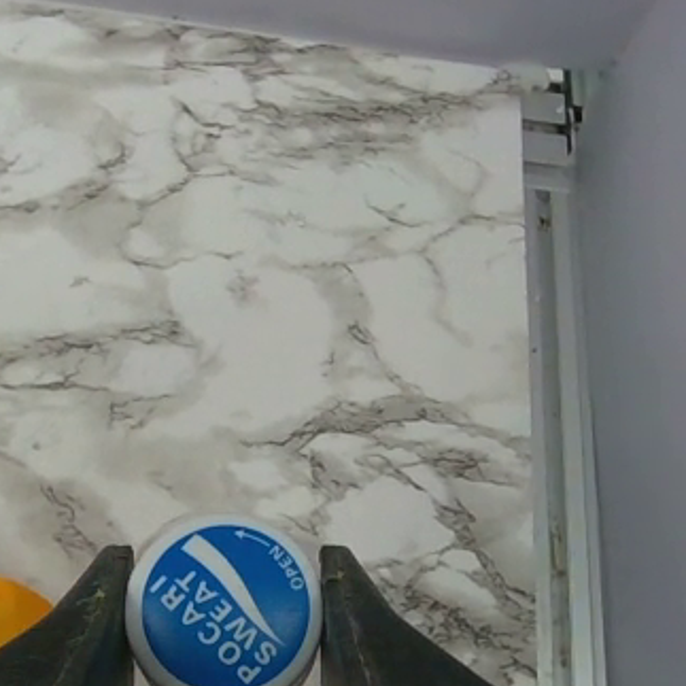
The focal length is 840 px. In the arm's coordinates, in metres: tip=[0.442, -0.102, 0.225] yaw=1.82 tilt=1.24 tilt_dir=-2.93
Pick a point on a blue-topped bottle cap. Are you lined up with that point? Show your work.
Blue-topped bottle cap: pixel (226, 608)
Spot straight below the gripper: (232, 569)
Error right in the image: about -0.002 m
Error up in the image: about -0.013 m
Image right, in the arm's axes = (cos(yaw), sin(yaw)) = (cos(1.82), sin(1.82)) = (-0.247, 0.969)
Image up, in the arm's axes = (-sin(yaw), cos(yaw)) = (-0.969, -0.247)
Move = error right * image right + error up * image up = -0.002 * (-0.247, 0.969) + (-0.013) * (-0.969, -0.247) = (0.013, 0.001) m
Goal = tip + move = (0.442, -0.102) + (0.013, 0.001) = (0.455, -0.101) m
Distance to move = sqrt(0.013^2 + 0.001^2) = 0.013 m
Lined up (within 0.02 m)? 0.013 < 0.02, so yes
